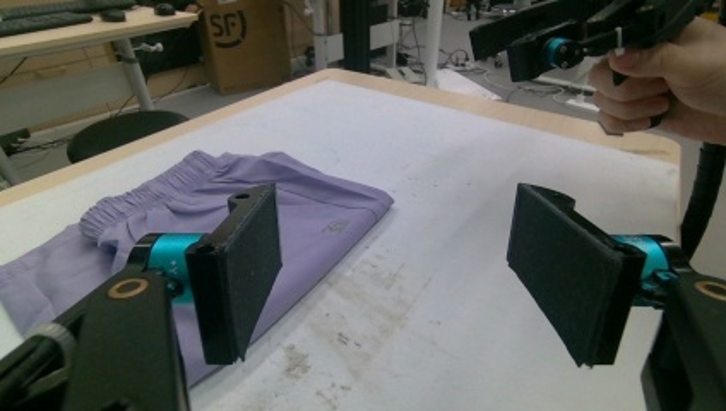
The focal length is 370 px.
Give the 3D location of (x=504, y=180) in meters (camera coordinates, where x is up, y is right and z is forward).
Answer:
(0.025, 0.142, 0.375)

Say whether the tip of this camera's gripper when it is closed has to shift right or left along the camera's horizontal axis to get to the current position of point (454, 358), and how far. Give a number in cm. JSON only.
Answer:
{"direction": "right", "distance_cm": 4.4}

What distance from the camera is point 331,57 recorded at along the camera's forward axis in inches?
91.50

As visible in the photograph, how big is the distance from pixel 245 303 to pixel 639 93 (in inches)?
11.69

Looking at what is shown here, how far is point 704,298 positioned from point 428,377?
16.8 cm

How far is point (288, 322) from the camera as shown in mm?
237

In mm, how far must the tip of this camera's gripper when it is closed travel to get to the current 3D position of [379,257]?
175

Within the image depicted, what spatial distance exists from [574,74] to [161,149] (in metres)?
3.12

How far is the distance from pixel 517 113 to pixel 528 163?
0.16 meters

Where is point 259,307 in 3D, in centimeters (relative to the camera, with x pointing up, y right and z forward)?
(-2.4, -2.4, 8.7)

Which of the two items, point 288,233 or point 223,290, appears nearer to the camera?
point 223,290

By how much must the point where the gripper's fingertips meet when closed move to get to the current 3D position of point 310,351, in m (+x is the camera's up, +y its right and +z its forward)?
(-0.080, -0.041, 0.107)

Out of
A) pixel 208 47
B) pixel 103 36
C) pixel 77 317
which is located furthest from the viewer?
pixel 208 47

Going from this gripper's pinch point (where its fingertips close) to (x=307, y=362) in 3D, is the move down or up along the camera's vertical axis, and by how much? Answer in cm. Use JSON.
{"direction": "down", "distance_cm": 8.3}

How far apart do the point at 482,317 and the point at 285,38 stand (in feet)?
9.29

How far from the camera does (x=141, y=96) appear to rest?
66.39 inches

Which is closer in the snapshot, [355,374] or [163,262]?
[163,262]

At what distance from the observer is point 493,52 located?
28.0 cm

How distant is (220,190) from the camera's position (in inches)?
12.96

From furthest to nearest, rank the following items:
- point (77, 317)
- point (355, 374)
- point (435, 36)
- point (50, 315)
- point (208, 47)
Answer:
point (208, 47), point (435, 36), point (50, 315), point (355, 374), point (77, 317)

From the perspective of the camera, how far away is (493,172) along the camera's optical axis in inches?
15.25

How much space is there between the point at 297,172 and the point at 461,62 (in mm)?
3046

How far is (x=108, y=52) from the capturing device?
73.96 inches

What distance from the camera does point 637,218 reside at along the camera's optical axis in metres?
0.33

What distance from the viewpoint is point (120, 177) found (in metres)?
0.38

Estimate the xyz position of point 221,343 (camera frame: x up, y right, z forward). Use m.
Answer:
(-0.027, -0.028, 0.074)

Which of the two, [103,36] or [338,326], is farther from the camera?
[103,36]
